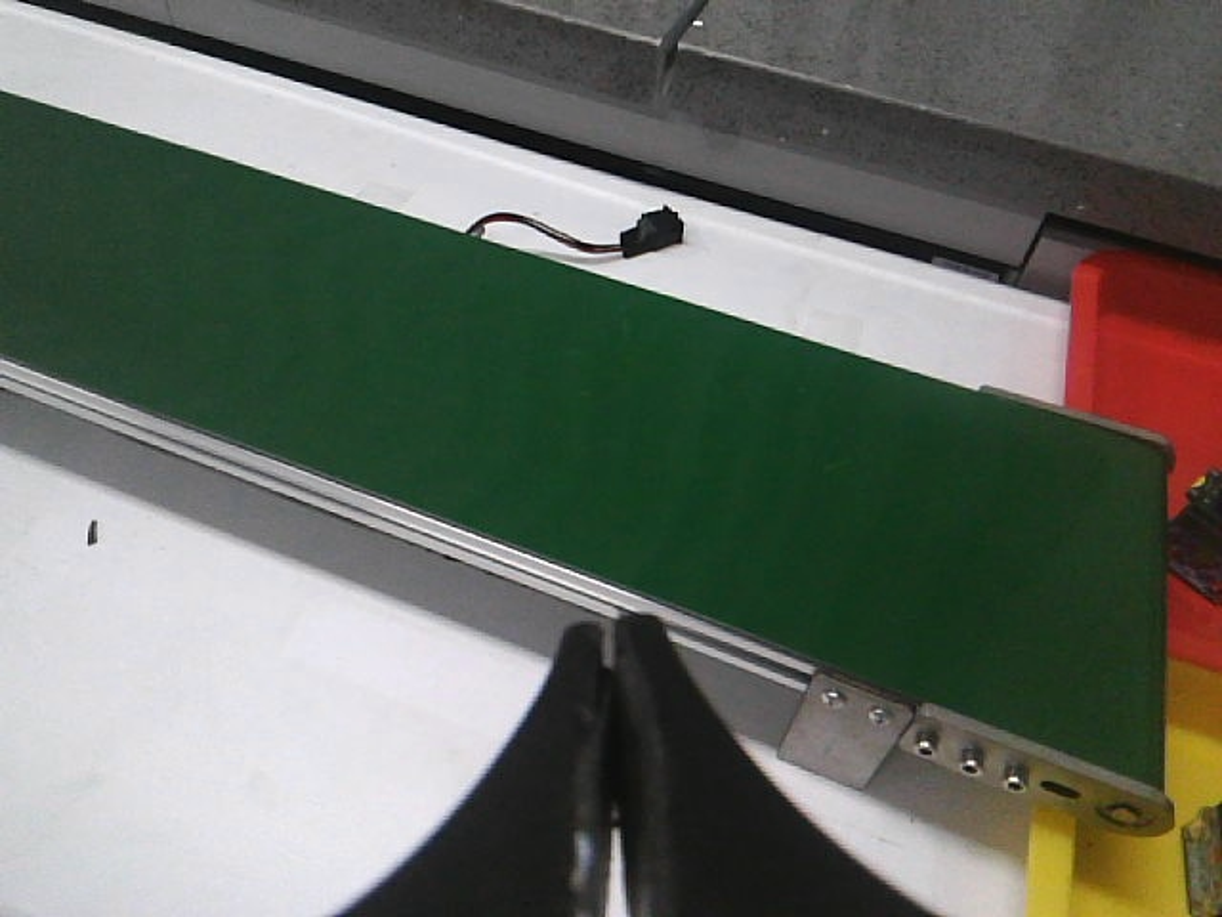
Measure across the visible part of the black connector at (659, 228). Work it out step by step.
True span ≈ 3.8 cm
Edge pixels: (622, 240), (682, 221)
Apparent span = √((682 - 622)² + (240 - 221)²) = 63 px
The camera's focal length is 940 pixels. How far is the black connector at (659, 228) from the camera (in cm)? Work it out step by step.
Depth = focal length · true span / apparent span = 940 · 3.8 / 63 = 56.7 cm
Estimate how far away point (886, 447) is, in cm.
37.2
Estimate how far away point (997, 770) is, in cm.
30.2
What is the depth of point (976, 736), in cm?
29.8
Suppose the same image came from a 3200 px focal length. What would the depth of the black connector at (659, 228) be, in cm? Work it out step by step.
Depth = focal length · true span / apparent span = 3200 · 3.8 / 63 = 193.0 cm
